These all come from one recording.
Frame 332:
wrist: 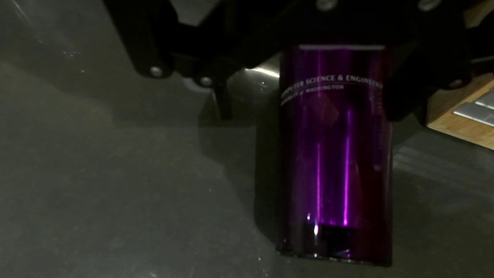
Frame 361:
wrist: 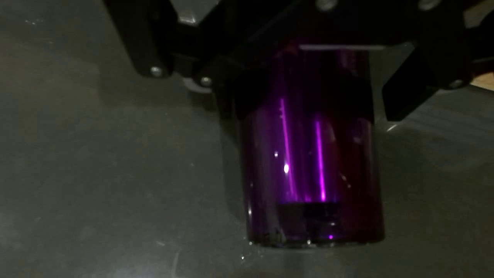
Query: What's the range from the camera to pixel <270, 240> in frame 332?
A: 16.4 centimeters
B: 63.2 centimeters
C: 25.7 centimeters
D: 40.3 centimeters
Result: A
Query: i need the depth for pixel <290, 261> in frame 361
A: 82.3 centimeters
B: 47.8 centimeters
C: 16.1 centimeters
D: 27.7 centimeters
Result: C
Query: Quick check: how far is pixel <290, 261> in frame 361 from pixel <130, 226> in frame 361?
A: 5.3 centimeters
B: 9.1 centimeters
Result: B
